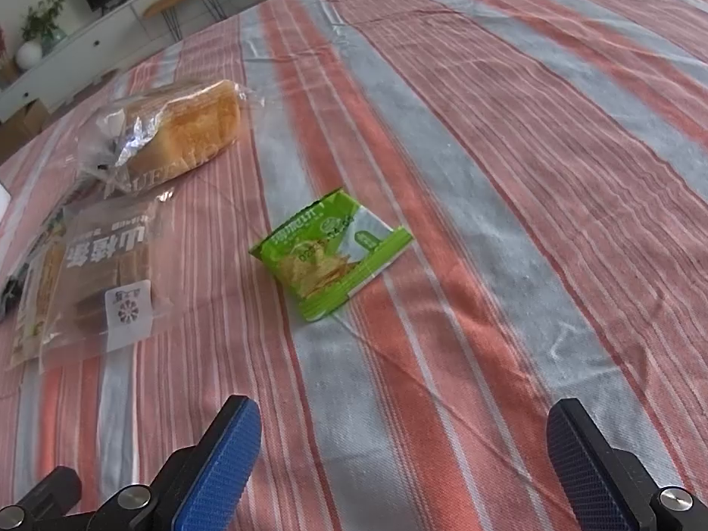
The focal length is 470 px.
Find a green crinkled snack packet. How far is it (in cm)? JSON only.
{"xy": [331, 248], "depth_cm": 20.4}
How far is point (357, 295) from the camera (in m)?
0.197
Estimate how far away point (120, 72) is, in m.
2.175
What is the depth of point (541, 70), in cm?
27.3
